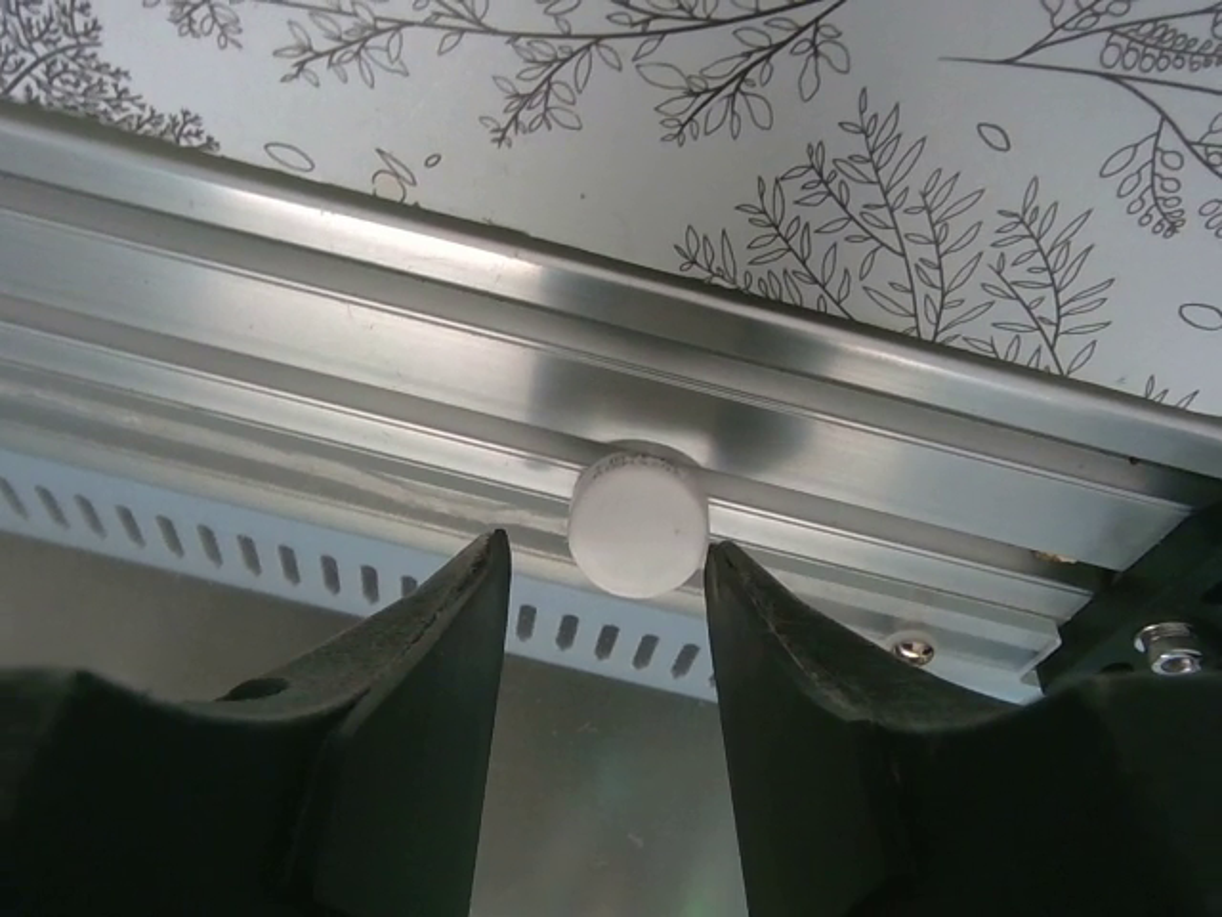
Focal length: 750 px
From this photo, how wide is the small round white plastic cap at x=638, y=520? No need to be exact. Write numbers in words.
three centimetres
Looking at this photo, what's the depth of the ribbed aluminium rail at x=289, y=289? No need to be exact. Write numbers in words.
fourteen centimetres
